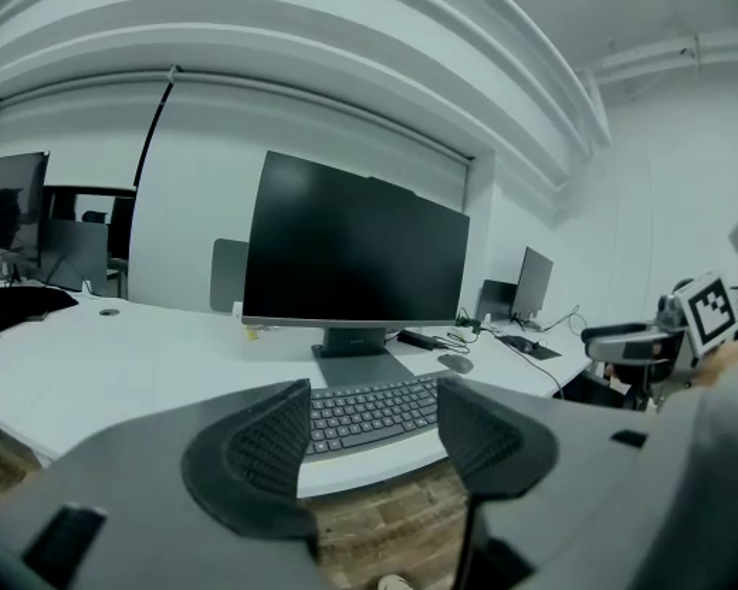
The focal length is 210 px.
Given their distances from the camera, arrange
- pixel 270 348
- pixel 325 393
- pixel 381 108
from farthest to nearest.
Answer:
pixel 381 108
pixel 270 348
pixel 325 393

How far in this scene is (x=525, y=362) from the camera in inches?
25.69

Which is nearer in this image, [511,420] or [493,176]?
[511,420]

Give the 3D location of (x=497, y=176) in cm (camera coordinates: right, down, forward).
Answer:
(78.3, -71.2, 106.3)

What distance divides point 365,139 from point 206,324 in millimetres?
1083

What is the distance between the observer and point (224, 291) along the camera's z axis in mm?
640

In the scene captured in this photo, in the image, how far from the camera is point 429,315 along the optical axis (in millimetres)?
554

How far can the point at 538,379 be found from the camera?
21.04 inches

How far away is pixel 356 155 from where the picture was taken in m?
0.95

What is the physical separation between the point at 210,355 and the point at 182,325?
20.5cm

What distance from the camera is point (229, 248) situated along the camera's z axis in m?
0.61

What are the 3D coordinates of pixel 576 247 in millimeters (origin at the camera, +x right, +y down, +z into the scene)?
(1741, -361, 1328)

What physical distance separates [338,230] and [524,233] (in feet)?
5.05

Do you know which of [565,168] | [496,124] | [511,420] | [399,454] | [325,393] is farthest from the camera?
[565,168]

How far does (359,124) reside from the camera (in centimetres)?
91.4

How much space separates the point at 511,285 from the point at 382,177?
101.7 centimetres

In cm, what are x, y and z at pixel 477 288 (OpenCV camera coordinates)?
(62.7, -2.9, 115.7)

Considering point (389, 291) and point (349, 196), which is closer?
point (349, 196)

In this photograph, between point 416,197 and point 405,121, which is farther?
point 405,121

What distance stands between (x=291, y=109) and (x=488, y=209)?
1197 millimetres

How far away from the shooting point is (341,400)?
0.36 metres

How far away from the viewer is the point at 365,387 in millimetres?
404

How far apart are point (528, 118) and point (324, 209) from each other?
5.315 feet
